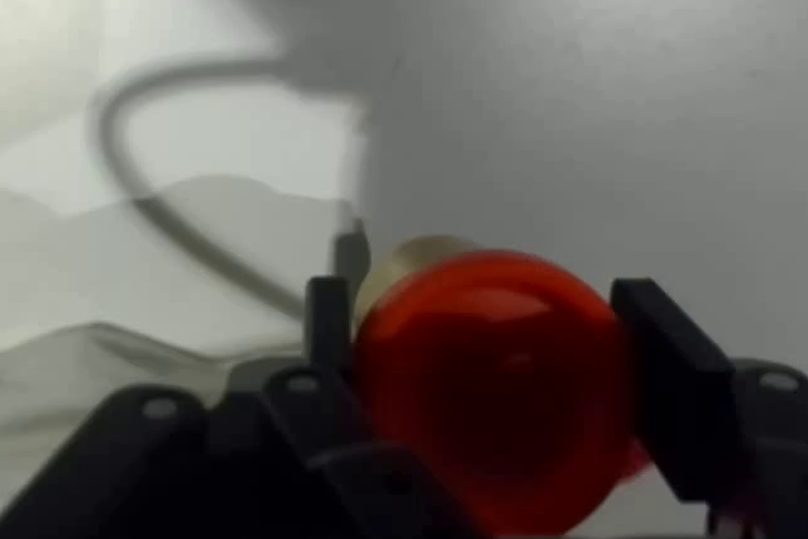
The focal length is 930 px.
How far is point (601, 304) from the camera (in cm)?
15.8
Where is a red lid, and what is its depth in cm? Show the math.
Pixel: (493, 361)
Edge pixels: (399, 283), (617, 480)
Apparent size = √((617 − 399)² + (480 − 283)²) = 294 px
Physical size ≈ 5.0 cm
Depth = focal length × physical size / apparent size = 930 × 5.0 / 294 = 15.8 cm
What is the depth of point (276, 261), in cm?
26.2
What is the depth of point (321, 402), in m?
0.121
